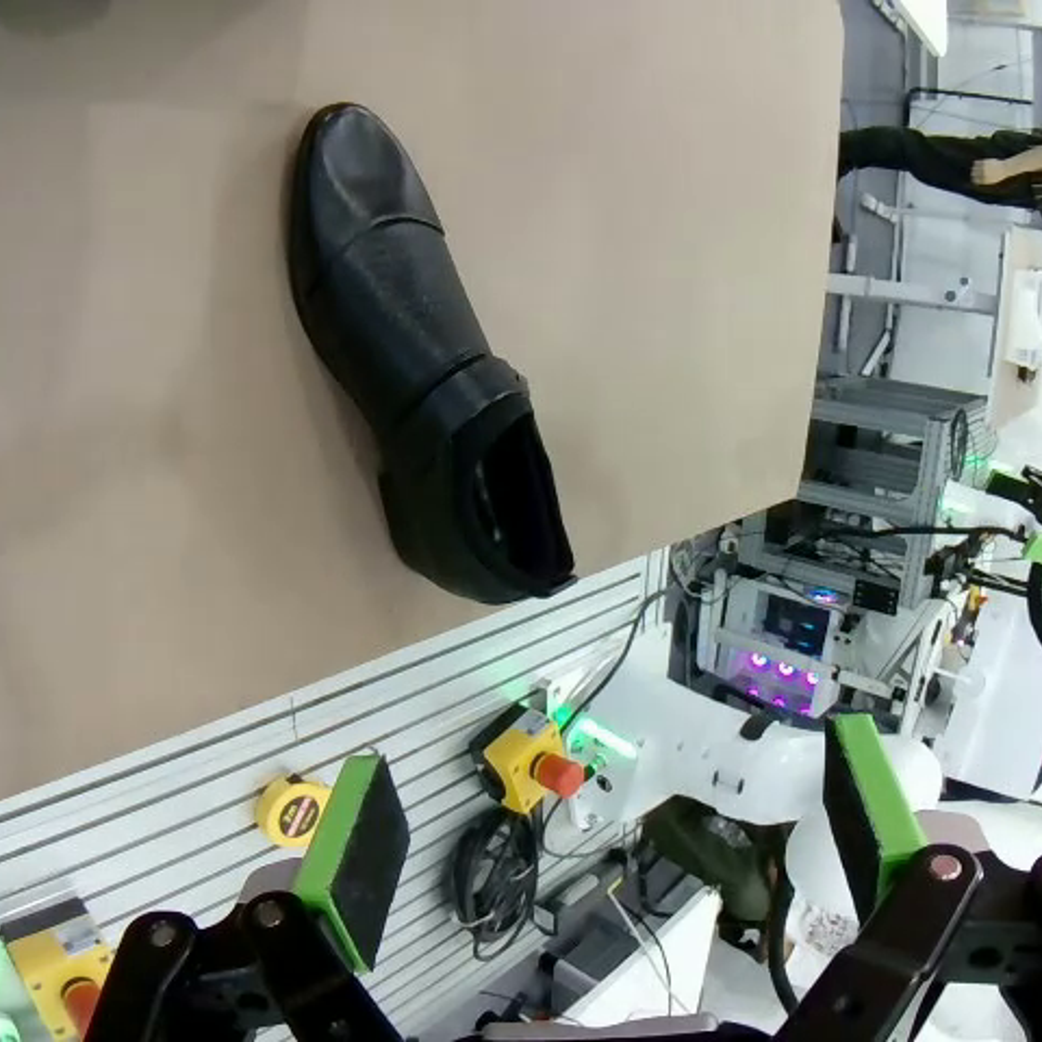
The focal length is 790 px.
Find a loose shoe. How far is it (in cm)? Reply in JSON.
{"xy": [422, 359], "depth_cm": 35.3}
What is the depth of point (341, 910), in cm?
10.7
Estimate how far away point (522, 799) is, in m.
0.75
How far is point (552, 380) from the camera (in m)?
0.53
